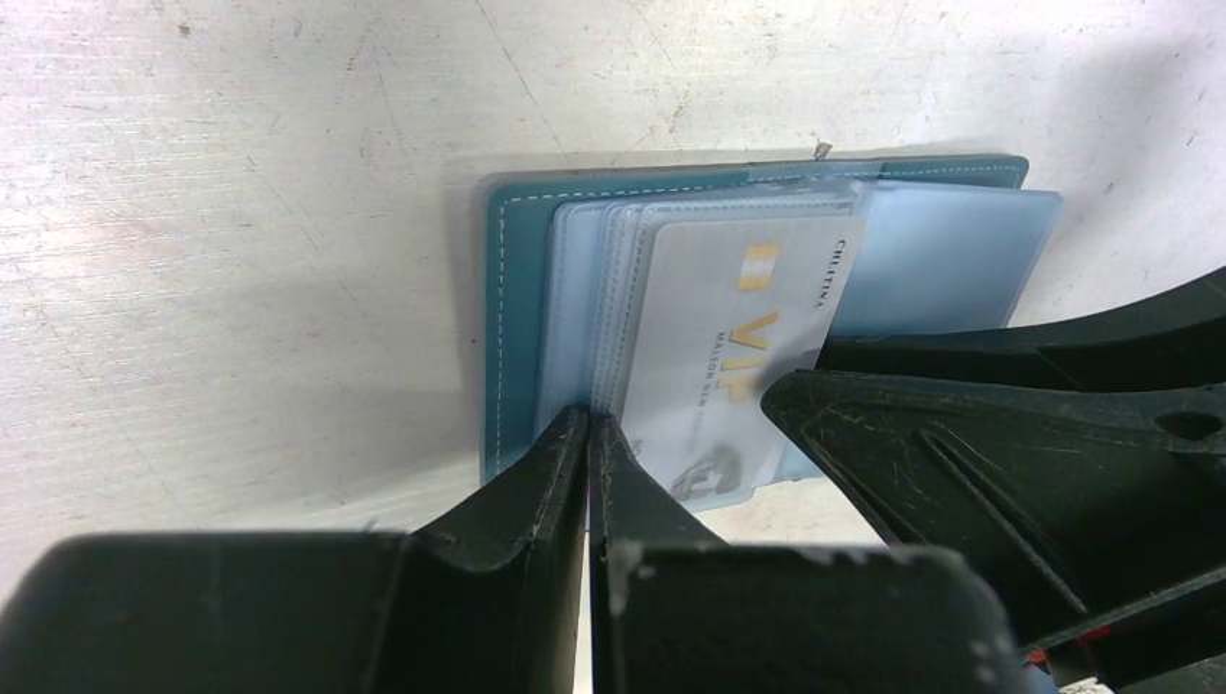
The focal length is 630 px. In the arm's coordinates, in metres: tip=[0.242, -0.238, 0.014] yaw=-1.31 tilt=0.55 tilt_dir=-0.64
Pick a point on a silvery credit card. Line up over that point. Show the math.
Silvery credit card: pixel (746, 275)
Where the gripper would land: (573, 404)
Error right in the picture ≈ 0.036 m
Error up in the picture ≈ 0.035 m
Picture right, in the arm's axes = (cos(yaw), sin(yaw)) = (cos(-1.31), sin(-1.31)) = (0.258, -0.966)
Picture up, in the arm's axes = (-sin(yaw), cos(yaw)) = (0.966, 0.258)
Move = error right · picture right + error up · picture up = 0.036 · (0.258, -0.966) + 0.035 · (0.966, 0.258) = (0.043, -0.026) m
Target = tip + move = (0.242, -0.238) + (0.043, -0.026) = (0.285, -0.264) m
Distance to move = √(0.043² + (-0.026)²) = 0.050 m
Lined up already (within 0.02 m)? 0.050 ≥ 0.02, so no
